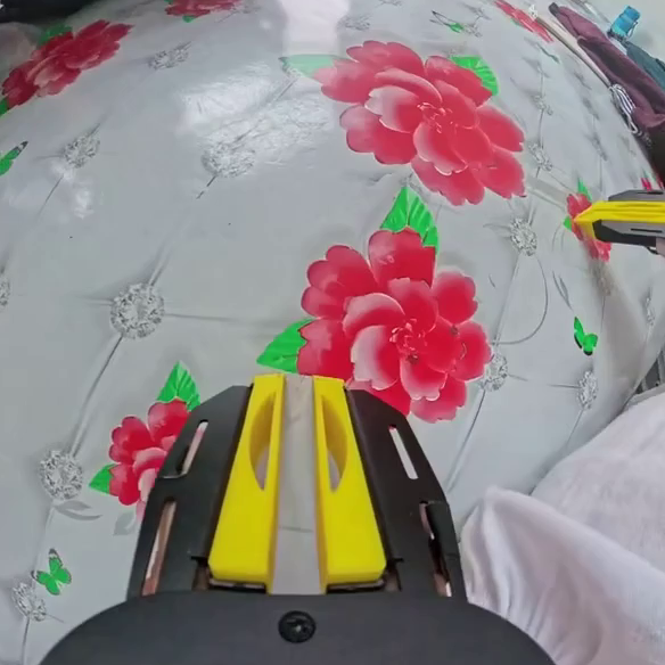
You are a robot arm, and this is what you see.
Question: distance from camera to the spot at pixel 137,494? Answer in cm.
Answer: The depth is 13.8 cm.

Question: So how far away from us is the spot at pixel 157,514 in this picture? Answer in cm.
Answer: The spot at pixel 157,514 sits about 6.1 cm away.

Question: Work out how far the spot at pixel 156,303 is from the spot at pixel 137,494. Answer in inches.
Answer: approx 4.2 in

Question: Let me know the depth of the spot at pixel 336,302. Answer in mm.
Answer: I'd say 180 mm.

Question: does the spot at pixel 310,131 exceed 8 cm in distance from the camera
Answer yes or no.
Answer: yes

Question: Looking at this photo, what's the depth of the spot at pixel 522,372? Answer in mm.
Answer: About 200 mm from the camera.

